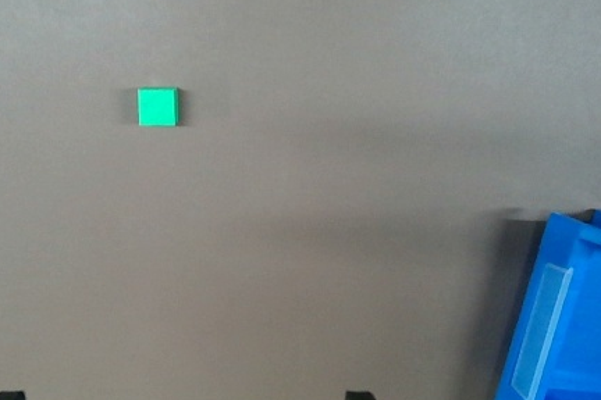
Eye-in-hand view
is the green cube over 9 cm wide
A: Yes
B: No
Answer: B: No
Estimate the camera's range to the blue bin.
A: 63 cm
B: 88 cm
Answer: A: 63 cm
